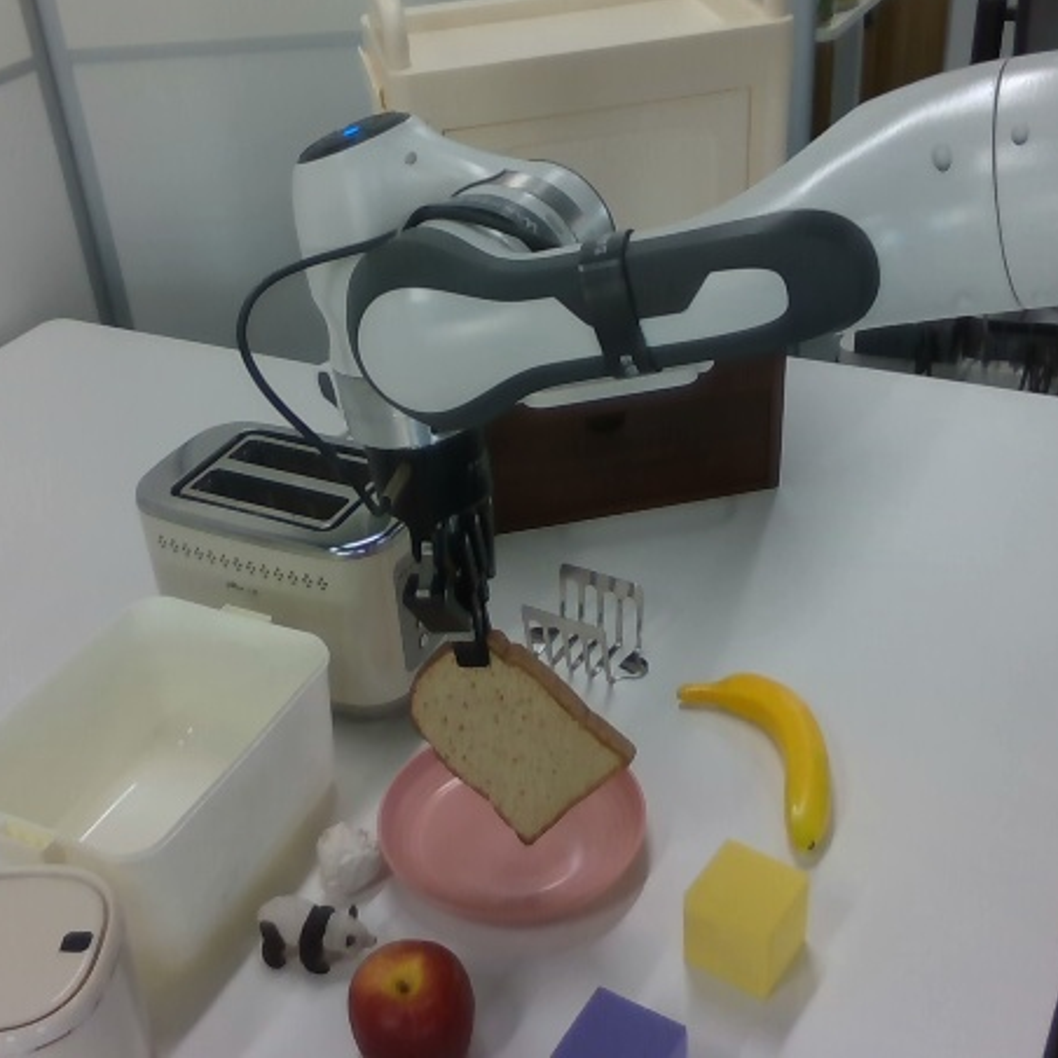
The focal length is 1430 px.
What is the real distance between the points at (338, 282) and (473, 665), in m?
0.285
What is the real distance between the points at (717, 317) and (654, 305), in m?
0.028
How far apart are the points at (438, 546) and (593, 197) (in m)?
0.232
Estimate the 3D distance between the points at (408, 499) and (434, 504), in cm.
1.6
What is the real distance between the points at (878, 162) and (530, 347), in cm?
17.2
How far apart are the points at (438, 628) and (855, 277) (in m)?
0.390
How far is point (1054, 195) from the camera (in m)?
0.580
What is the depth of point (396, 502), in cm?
86.3
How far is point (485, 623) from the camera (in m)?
0.945
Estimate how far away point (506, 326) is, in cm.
66.2
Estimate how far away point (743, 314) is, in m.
0.626
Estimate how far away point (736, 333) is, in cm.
63.2
